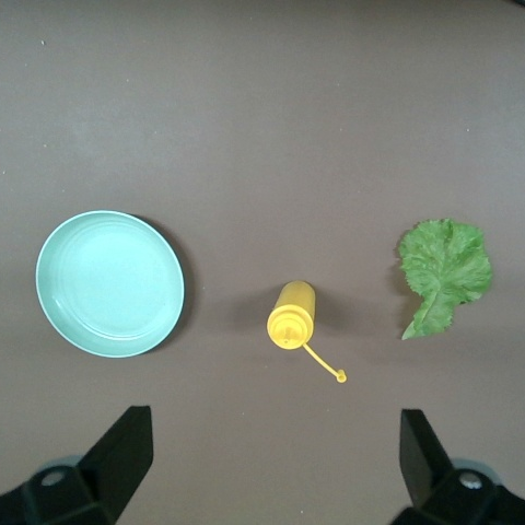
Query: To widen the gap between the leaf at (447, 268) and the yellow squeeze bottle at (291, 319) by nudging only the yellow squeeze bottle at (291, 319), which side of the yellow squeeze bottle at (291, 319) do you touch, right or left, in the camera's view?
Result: right
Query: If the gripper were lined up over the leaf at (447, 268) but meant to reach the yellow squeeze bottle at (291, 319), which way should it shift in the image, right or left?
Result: left
